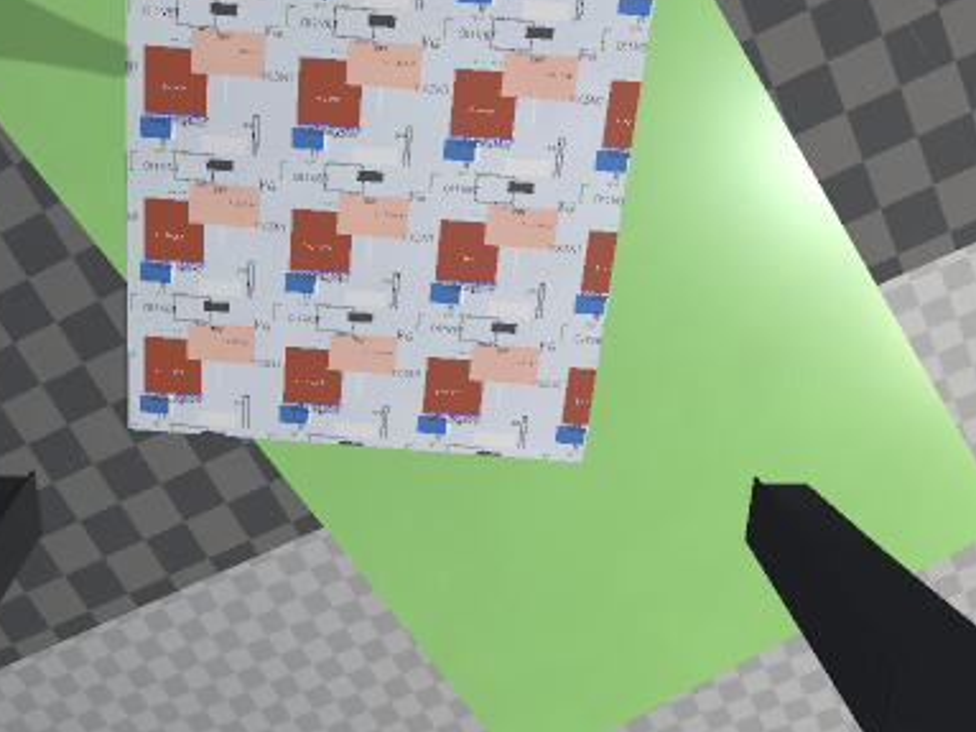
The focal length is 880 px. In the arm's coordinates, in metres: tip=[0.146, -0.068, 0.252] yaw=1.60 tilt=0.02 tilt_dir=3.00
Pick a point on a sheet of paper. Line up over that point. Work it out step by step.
Sheet of paper: pixel (386, 87)
Going straight down, the gripper lands at: (389, 175)
Offset right in the image ≈ -0.002 m
Offset up in the image ≈ 0.036 m
Image right, in the arm's axes = (cos(yaw), sin(yaw)) = (cos(1.60), sin(1.60)) = (-0.029, 1.000)
Image up, in the arm's axes = (-sin(yaw), cos(yaw)) = (-1.000, -0.029)
Move = offset right × image right + offset up × image up = -0.002 × (-0.029, 1.000) + 0.036 × (-1.000, -0.029) = (-0.036, -0.003) m
Goal = tip + move = (0.146, -0.068) + (-0.036, -0.003) = (0.110, -0.071) m
Length of the move = √((-0.036)² + (-0.003)²) = 0.036 m
Lined up before the move (within 0.02 m)? 0.036 ≥ 0.02, so no
